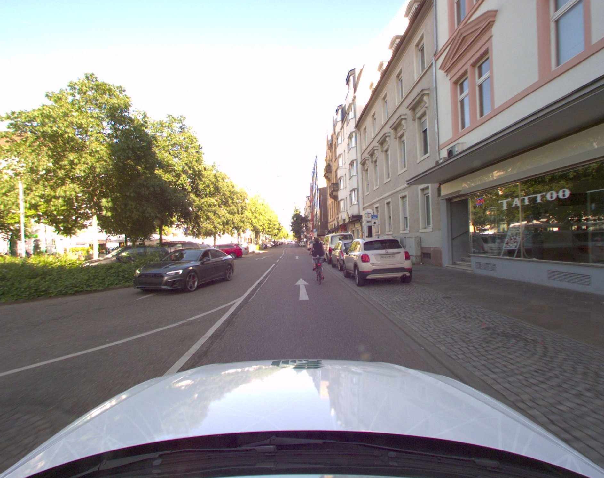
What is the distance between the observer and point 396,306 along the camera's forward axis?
22.9ft

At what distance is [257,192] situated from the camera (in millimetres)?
75476

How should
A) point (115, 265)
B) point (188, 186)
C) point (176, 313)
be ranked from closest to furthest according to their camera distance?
1. point (176, 313)
2. point (115, 265)
3. point (188, 186)

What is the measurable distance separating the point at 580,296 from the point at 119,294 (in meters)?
11.7

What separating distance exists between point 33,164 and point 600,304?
17969mm

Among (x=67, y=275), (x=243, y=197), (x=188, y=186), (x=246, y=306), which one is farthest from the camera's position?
(x=243, y=197)

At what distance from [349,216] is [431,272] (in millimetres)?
19062

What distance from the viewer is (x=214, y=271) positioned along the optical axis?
11.2 meters

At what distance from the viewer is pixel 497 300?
691cm

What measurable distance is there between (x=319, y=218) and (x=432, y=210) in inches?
2434

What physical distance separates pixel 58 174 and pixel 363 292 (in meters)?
14.0

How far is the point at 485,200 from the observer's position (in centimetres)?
1319

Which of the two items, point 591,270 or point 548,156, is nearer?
point 591,270

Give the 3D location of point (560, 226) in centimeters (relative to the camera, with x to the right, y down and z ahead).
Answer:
(1080, -49, 1336)

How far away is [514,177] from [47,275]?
14.5 meters

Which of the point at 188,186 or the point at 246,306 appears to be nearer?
the point at 246,306

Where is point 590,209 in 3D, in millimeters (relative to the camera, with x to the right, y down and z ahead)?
(12093, -1215, 13417)

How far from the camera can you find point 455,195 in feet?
40.6

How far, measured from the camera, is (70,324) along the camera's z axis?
5.79 m

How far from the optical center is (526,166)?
844cm

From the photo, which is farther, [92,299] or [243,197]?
[243,197]

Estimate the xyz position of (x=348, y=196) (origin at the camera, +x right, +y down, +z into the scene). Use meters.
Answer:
(5.23, -4.79, 35.44)

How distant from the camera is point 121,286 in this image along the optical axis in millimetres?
10654
